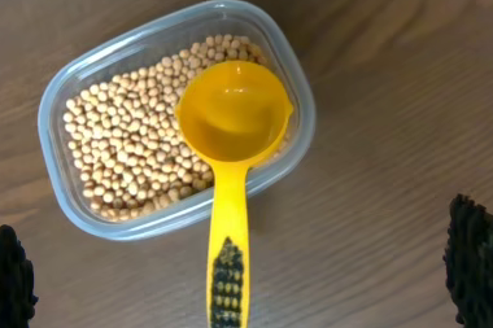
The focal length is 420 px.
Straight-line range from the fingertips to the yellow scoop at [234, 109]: 170 mm.
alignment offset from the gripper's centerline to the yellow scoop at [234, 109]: Right: 6 mm; down: 38 mm.
